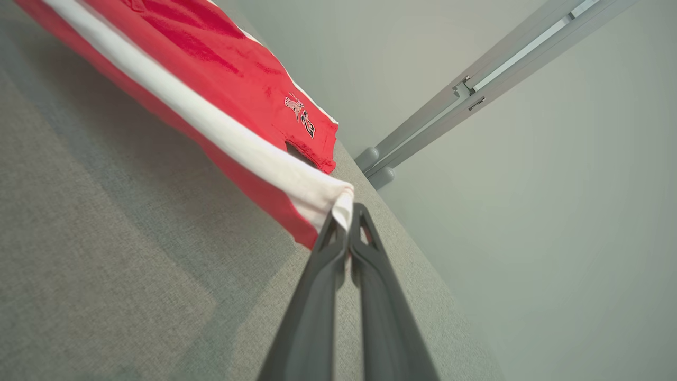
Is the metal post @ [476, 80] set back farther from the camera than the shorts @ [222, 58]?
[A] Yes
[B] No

[A]

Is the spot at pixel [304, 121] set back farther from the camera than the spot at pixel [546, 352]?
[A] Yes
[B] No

[B]

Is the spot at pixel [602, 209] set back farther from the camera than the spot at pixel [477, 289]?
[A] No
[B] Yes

[A]

